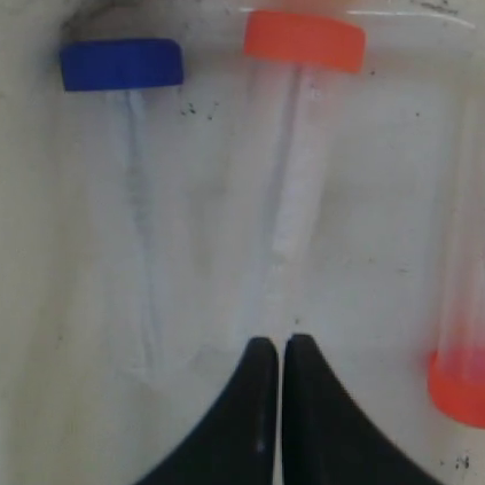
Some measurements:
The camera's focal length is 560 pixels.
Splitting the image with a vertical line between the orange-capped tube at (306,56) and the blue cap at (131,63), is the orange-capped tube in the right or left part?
Right
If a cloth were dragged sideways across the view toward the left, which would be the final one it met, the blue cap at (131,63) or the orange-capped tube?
The blue cap
